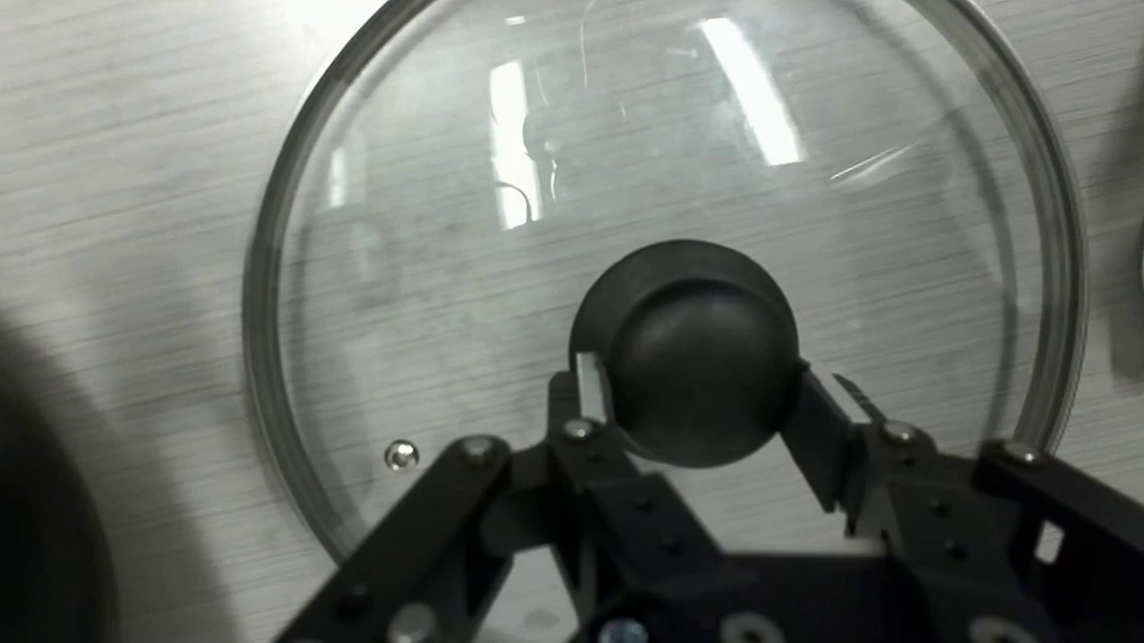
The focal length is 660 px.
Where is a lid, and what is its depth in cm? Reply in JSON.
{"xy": [534, 135], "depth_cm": 20.1}
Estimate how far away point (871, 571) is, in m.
0.09
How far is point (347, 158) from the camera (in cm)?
20.1
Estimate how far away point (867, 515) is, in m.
0.12
